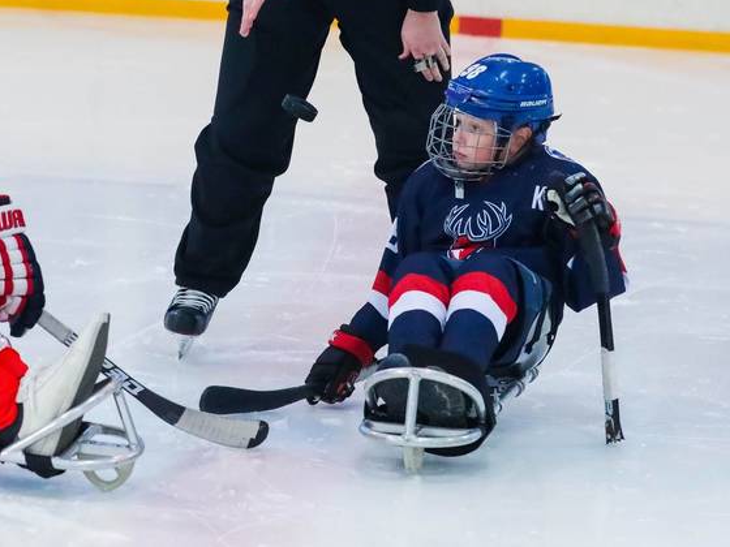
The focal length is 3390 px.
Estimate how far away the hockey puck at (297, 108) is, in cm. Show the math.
Edges: (281, 103), (317, 114)
Actual size ≈ 6.1 cm
Size in pixels = √((317 - 281)² + (114 - 103)²) = 38 px
Distance from the camera = focal length × actual size / size in pixels = 3390 × 6.1 / 38 = 544.2 cm
